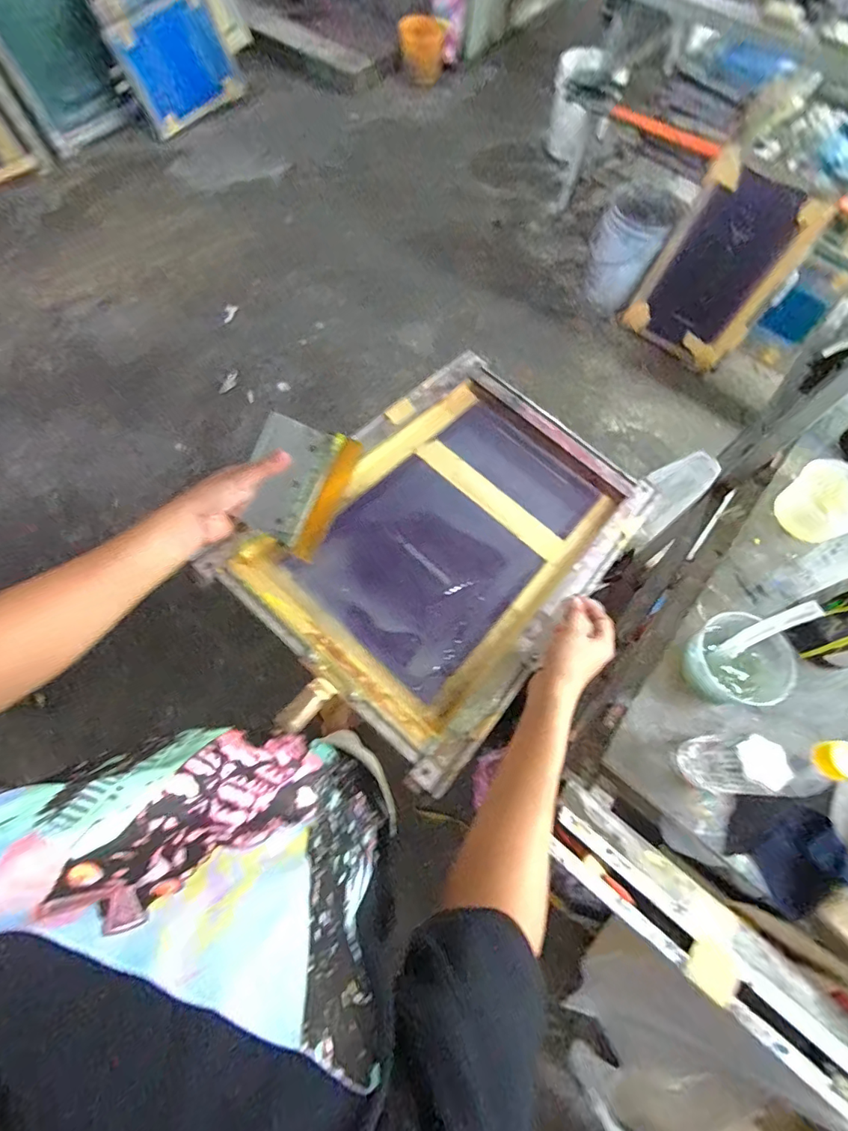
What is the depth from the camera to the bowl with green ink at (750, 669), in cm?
62.5
